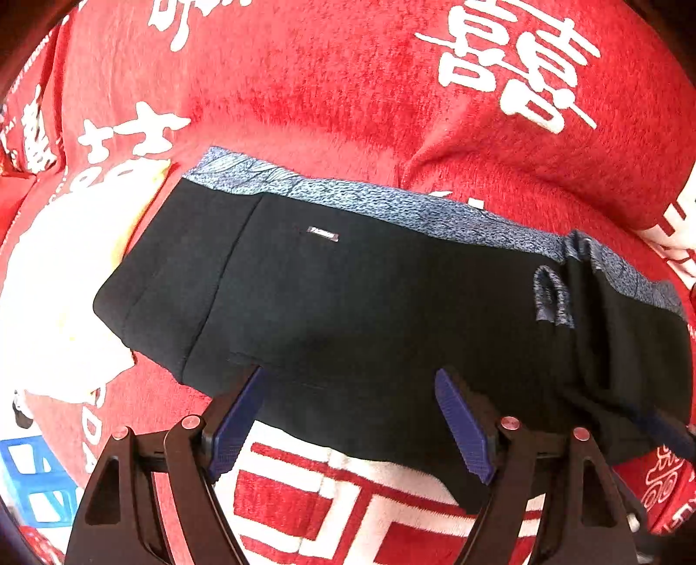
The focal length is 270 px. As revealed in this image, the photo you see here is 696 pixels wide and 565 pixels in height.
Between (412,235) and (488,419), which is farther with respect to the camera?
(412,235)

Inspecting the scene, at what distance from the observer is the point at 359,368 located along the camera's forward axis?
0.552 ft

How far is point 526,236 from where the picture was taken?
0.651ft

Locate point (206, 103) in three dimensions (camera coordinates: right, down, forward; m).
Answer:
(-0.195, -0.260, 0.256)

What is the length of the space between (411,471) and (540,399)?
107mm

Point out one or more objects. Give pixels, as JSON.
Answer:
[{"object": "red blanket", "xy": [348, 87]}]

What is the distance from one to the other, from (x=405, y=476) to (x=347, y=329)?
0.355 feet

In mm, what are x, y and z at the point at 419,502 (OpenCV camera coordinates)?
(46, 138, 134)

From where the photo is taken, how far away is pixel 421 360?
0.552 feet

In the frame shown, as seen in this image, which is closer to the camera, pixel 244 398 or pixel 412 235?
pixel 244 398

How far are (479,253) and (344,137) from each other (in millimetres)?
209

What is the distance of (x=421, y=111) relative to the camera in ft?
0.766

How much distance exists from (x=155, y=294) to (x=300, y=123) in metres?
0.253

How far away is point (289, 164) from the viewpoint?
0.874 feet

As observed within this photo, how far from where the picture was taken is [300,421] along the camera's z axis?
0.155 m

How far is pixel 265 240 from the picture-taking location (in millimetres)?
201

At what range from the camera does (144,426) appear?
14.5 centimetres

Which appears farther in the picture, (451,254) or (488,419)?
(451,254)
